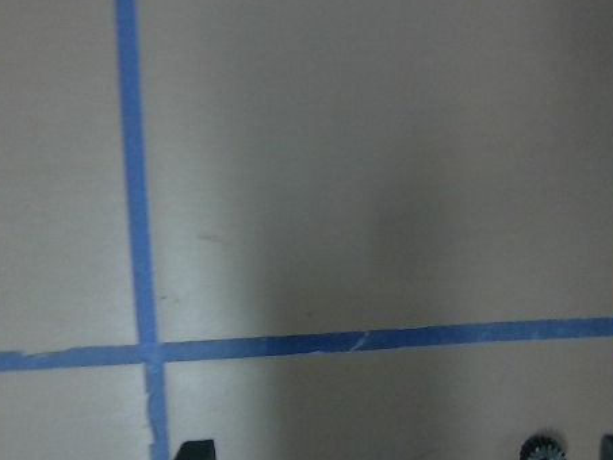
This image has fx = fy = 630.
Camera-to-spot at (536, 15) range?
28.7 cm
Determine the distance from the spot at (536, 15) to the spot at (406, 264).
13.3 cm
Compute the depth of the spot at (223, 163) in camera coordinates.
30.6 cm
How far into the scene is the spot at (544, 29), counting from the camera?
28.8 cm
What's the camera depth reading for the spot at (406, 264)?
30.6 cm
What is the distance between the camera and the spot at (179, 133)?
30.6 cm
